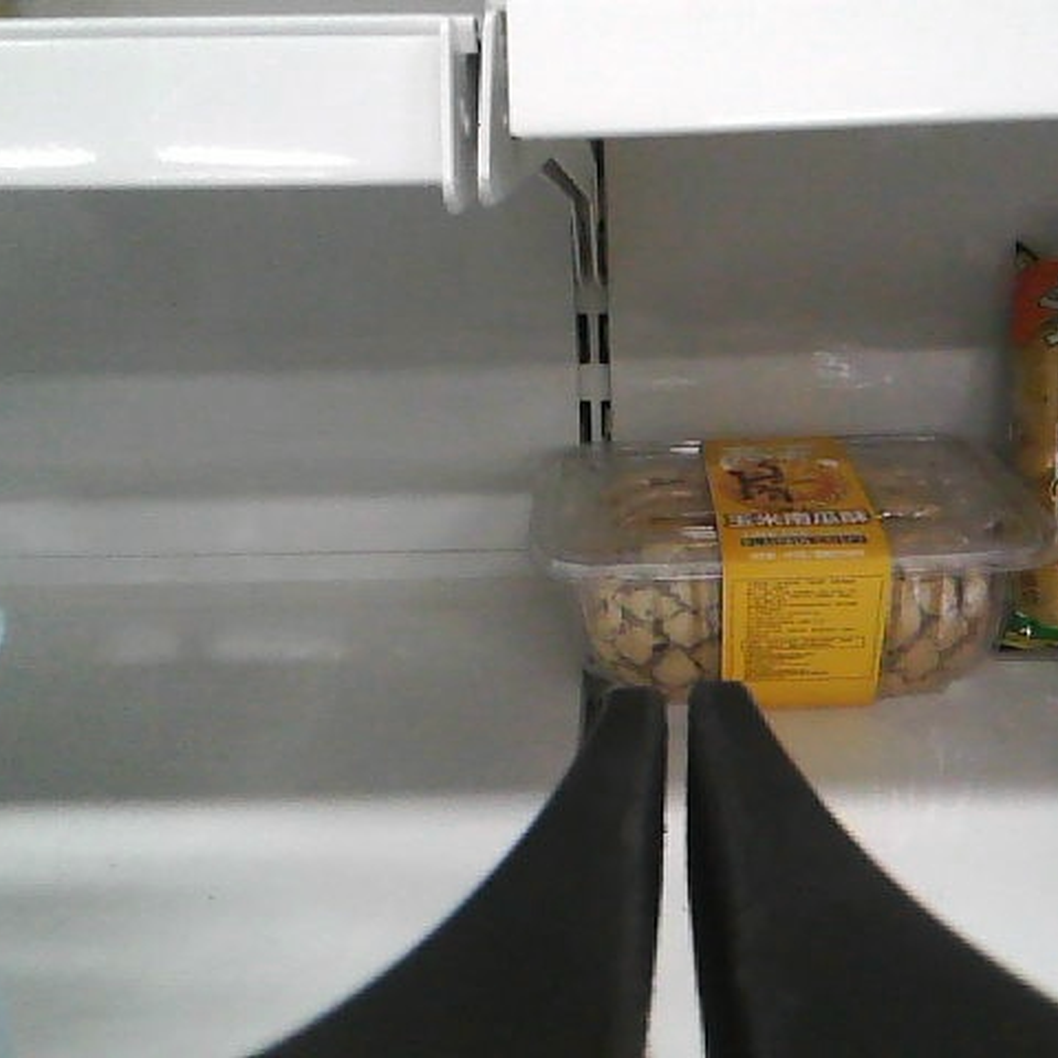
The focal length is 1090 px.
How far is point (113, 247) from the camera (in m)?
0.584
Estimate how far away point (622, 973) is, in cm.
6.7
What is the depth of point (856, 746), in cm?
48.7
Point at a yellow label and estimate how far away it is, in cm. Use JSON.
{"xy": [805, 545], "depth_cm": 47.0}
